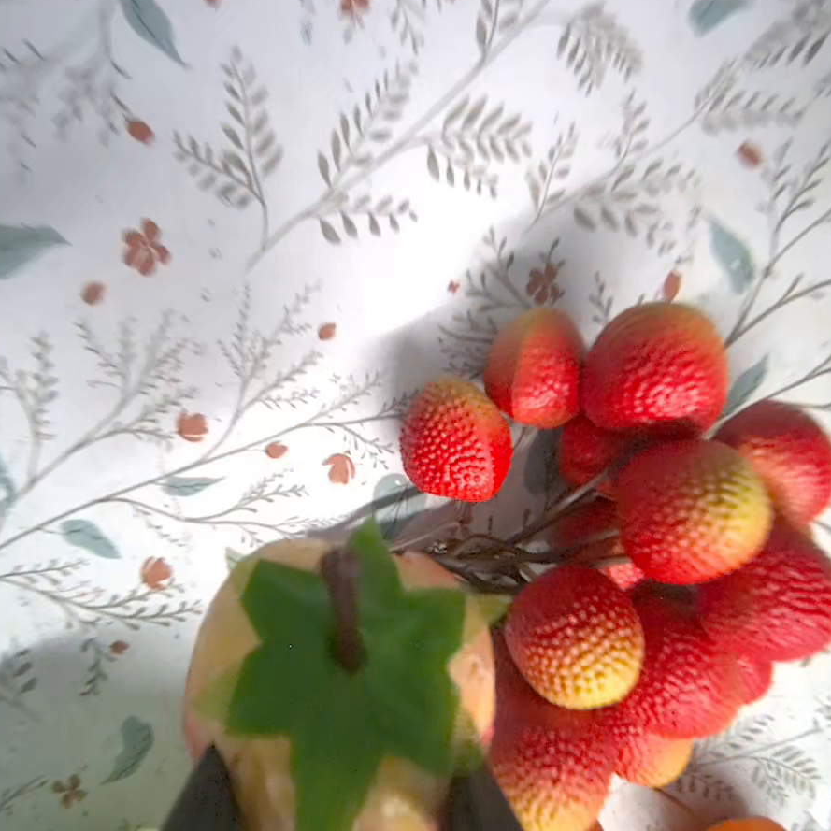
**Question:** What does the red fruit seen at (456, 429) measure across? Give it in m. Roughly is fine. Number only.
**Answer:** 0.04

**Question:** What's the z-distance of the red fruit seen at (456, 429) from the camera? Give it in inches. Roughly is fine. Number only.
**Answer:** 8

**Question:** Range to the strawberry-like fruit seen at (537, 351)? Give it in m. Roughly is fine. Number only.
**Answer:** 0.20

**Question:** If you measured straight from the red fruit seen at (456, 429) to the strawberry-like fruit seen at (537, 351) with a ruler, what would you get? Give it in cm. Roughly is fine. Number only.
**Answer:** 3

